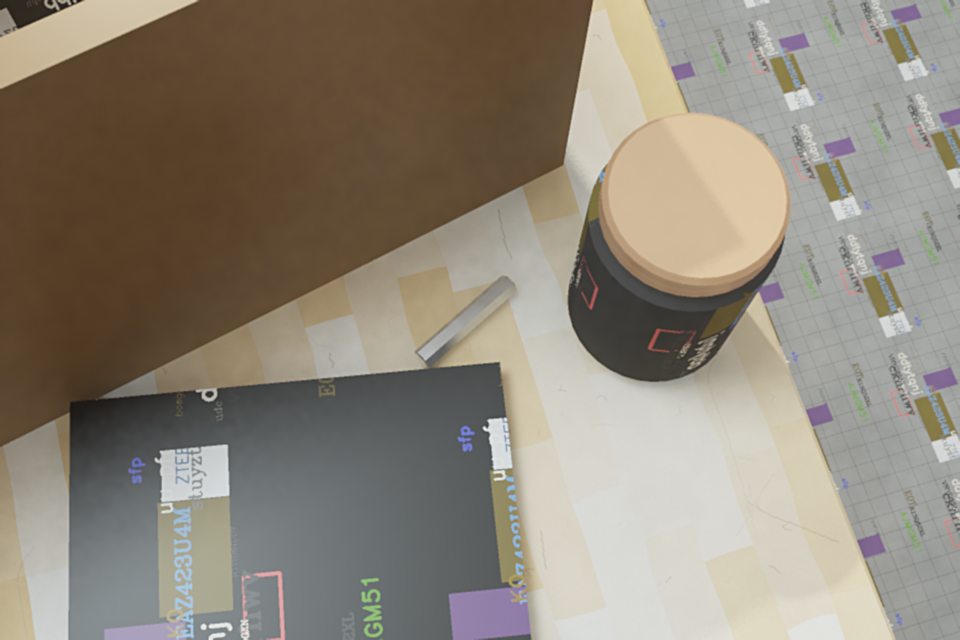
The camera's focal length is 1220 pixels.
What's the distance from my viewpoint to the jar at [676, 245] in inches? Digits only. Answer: 16.1
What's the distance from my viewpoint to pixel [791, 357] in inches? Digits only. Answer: 54.4
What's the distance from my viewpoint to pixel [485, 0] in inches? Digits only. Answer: 15.2
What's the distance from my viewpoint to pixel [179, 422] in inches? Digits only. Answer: 19.3
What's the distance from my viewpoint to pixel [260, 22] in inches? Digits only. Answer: 13.2
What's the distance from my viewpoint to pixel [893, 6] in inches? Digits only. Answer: 60.5
